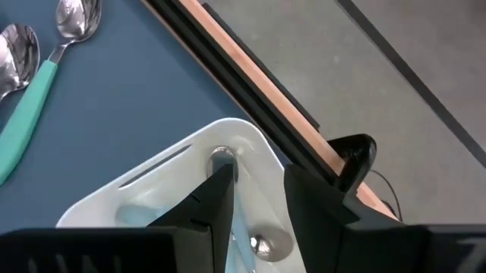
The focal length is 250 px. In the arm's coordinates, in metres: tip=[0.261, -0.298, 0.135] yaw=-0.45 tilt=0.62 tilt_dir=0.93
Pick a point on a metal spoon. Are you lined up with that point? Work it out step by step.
Metal spoon: pixel (19, 42)
Where the gripper would land if it went straight down: (233, 189)
Error right in the image ≈ -0.189 m
Error up in the image ≈ 0.118 m
Image right, in the arm's axes = (cos(yaw), sin(yaw)) = (cos(-0.45), sin(-0.45)) = (0.900, -0.435)
Image up, in the arm's axes = (-sin(yaw), cos(yaw)) = (0.435, 0.900)
Move = error right * image right + error up * image up = -0.189 * (0.900, -0.435) + 0.118 * (0.435, 0.900) = (-0.119, 0.188) m
Target = tip + move = (0.261, -0.298) + (-0.119, 0.188) = (0.142, -0.110) m
Distance to move = sqrt((-0.119)^2 + 0.188^2) = 0.222 m
Lined up (within 0.02 m)? 0.222 >= 0.02, so no
